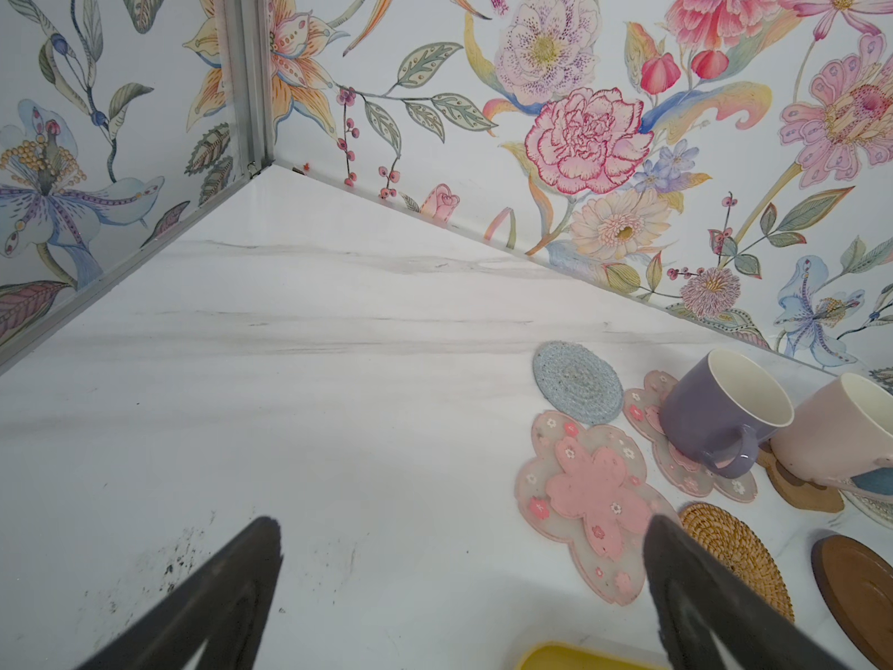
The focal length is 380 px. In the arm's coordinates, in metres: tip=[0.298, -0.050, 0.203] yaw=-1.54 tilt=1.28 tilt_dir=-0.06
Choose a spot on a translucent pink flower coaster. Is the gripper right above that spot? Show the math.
Translucent pink flower coaster: pixel (588, 501)
Going straight down, the gripper lands at: (366, 658)
Error right in the image: about 0.176 m
Error up in the image: about 0.104 m
Image right, in the arm's axes = (cos(yaw), sin(yaw)) = (cos(-1.54), sin(-1.54)) = (0.031, -1.000)
Image up, in the arm's axes = (-sin(yaw), cos(yaw)) = (1.000, 0.031)
Move = error right * image right + error up * image up = 0.176 * (0.031, -1.000) + 0.104 * (1.000, 0.031) = (0.109, -0.173) m
New position = tip + move = (0.298, -0.050) + (0.109, -0.173) = (0.407, -0.223) m
Length of the move = sqrt(0.109^2 + (-0.173)^2) = 0.204 m
Lined up (within 0.02 m)? 0.204 >= 0.02, so no
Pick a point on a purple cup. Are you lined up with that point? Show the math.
Purple cup: pixel (726, 408)
Going straight down, the gripper lands at: (366, 658)
Error right in the image: about 0.293 m
Error up in the image: about 0.164 m
Image right, in the arm's axes = (cos(yaw), sin(yaw)) = (cos(-1.54), sin(-1.54)) = (0.031, -1.000)
Image up, in the arm's axes = (-sin(yaw), cos(yaw)) = (1.000, 0.031)
Move = error right * image right + error up * image up = 0.293 * (0.031, -1.000) + 0.164 * (1.000, 0.031) = (0.173, -0.288) m
New position = tip + move = (0.298, -0.050) + (0.173, -0.288) = (0.471, -0.338) m
Length of the move = sqrt(0.173^2 + (-0.288)^2) = 0.336 m
Lined up (within 0.02 m)? 0.336 >= 0.02, so no
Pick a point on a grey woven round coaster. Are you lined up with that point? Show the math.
Grey woven round coaster: pixel (577, 380)
Going straight down, the gripper lands at: (366, 658)
Error right in the image: about 0.195 m
Error up in the image: about 0.229 m
Image right, in the arm's axes = (cos(yaw), sin(yaw)) = (cos(-1.54), sin(-1.54)) = (0.031, -1.000)
Image up, in the arm's axes = (-sin(yaw), cos(yaw)) = (1.000, 0.031)
Move = error right * image right + error up * image up = 0.195 * (0.031, -1.000) + 0.229 * (1.000, 0.031) = (0.235, -0.188) m
New position = tip + move = (0.298, -0.050) + (0.235, -0.188) = (0.533, -0.238) m
Length of the move = sqrt(0.235^2 + (-0.188)^2) = 0.301 m
Lined up (within 0.02 m)? 0.301 >= 0.02, so no
